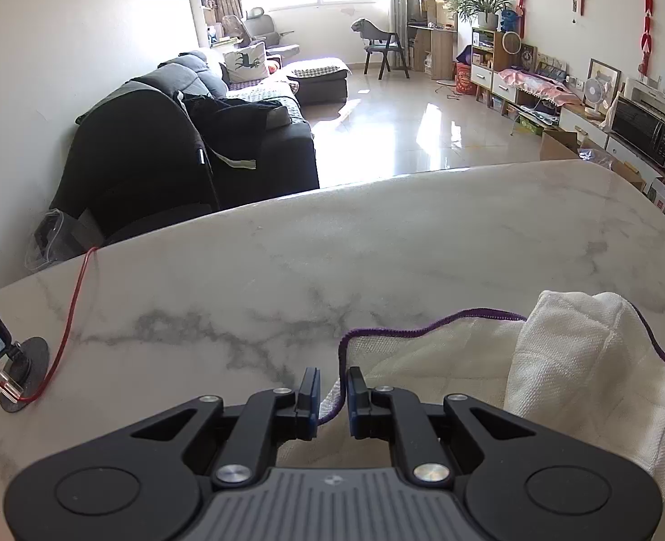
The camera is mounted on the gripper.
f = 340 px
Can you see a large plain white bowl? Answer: No
How far away does the dark sofa at (197, 155) sit from the point where this was shot, in m? Answer: Seen from the camera, the dark sofa at (197, 155) lies at a depth of 0.718 m.
